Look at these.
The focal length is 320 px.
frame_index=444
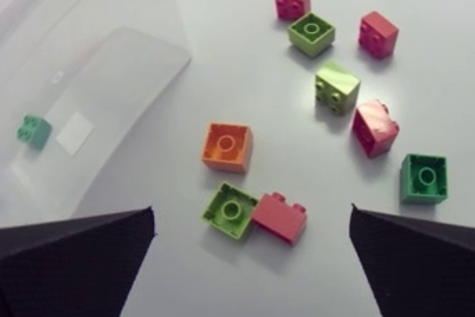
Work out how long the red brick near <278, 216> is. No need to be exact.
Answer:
about 33mm
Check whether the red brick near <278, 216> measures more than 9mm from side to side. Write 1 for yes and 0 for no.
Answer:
1
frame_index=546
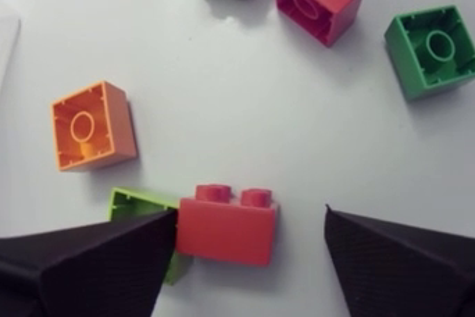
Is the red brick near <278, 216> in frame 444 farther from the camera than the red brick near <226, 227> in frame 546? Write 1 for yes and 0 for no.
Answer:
1
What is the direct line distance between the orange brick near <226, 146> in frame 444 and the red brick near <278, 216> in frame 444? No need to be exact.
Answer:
about 73mm
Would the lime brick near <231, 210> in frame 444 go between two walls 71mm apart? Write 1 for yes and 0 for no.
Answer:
1
